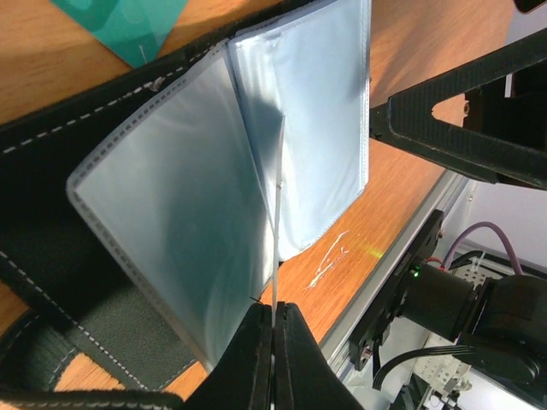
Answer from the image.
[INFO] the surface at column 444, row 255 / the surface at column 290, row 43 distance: 52.3 centimetres
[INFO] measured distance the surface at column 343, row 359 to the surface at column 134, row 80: 30.6 centimetres
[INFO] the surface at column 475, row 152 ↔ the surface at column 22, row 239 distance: 14.3 centimetres
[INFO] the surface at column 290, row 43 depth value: 10.1 centimetres
